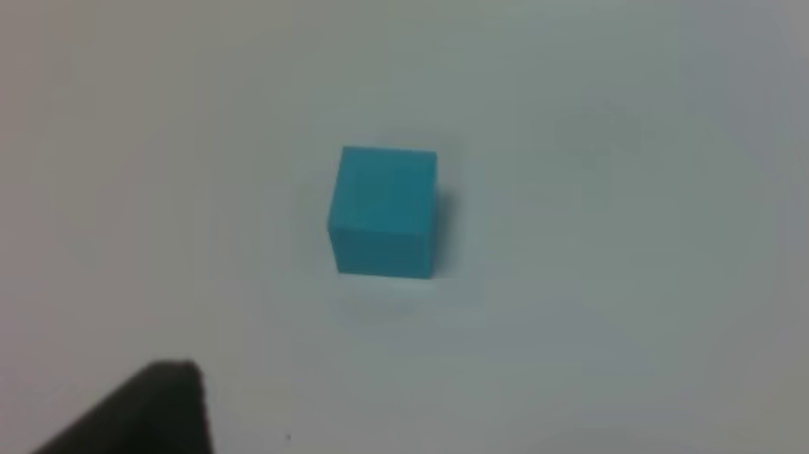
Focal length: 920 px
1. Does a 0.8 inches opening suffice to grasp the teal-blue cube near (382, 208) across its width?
no
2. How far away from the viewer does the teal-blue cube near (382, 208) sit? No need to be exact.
37 centimetres
